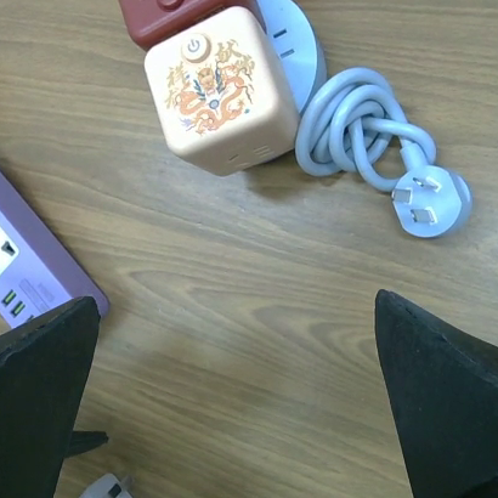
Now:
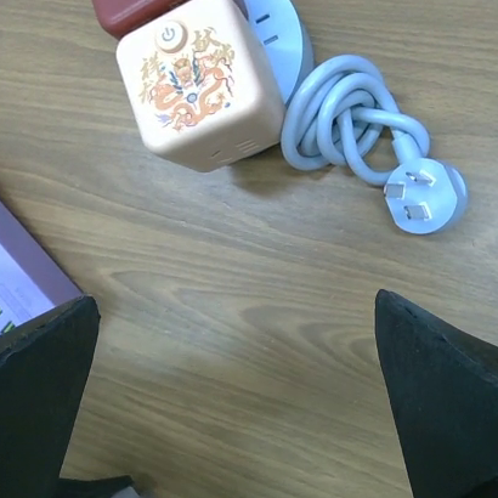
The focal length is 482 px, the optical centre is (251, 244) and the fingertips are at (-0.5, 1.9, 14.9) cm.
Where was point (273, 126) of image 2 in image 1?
[288, 134]
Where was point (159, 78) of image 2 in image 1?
[184, 85]
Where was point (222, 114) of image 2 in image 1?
[242, 120]
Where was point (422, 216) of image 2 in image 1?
[427, 220]
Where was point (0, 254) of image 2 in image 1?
[25, 251]
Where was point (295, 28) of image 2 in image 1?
[310, 43]
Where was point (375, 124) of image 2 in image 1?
[385, 133]
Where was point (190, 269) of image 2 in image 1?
[205, 269]
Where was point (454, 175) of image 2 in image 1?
[459, 182]
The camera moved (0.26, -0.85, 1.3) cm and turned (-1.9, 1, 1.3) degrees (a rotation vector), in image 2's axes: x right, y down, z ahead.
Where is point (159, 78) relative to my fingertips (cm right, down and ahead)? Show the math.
In image 1: (184, 85)
Lens distortion: small
With the camera's turn undone = (184, 85) rotated by (1.9, -1, -1.3) degrees = (171, 68)
Shift in x = 171 - 159 = 12 px
Pixels from centre = 171 - 251 = -80 px
Depth = (focal length · move right - pixels from centre · move ahead) / shift = (482 · 0.26 - (-80) · 1.3) / 12 = (125.32 - (-104)) / 12 = 229.32 / 12 = 19.1 cm
Right of the camera = (x - centre x) · depth / focal length = (159 - 251) · 19.1 / 482 = -3.6 cm
Down from the camera = (y - centre y) · depth / focal length = (78 - 244) · 19.1 / 482 = -6.6 cm
Offset = (right, down, depth) - fingertips = (-3.6, -6.6, 19.1) - (-0.5, 1.9, 14.9) = (-3.1, -8.5, 4.2) cm
Between the fingers? no
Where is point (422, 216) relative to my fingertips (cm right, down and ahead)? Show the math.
In image 1: (427, 220)
Lens distortion: small
With the camera's turn undone = (427, 220) rotated by (1.9, -1, -1.3) degrees = (417, 200)
Shift in y = 200 - 216 = -16 px
Pixels from centre = 200 - 244 = -44 px
Depth = (focal length · move down - pixels from centre · move ahead) / shift = (482 · (-0.85) - (-44) · 1.3) / (-16) = (-409.7 - (-57.2)) / (-16) = -352.5 / (-16) = 22.0 cm
Right of the camera = (x - centre x) · depth / focal length = (422 - 251) · 22.0 / 482 = 7.8 cm
Down from the camera = (y - centre y) · depth / focal length = (216 - 244) · 22.0 / 482 = -1.3 cm
Offset = (right, down, depth) - fingertips = (7.8, -1.3, 22.0) - (-0.5, 1.9, 14.9) = (8.3, -3.2, 7.1) cm
Between the fingers? no
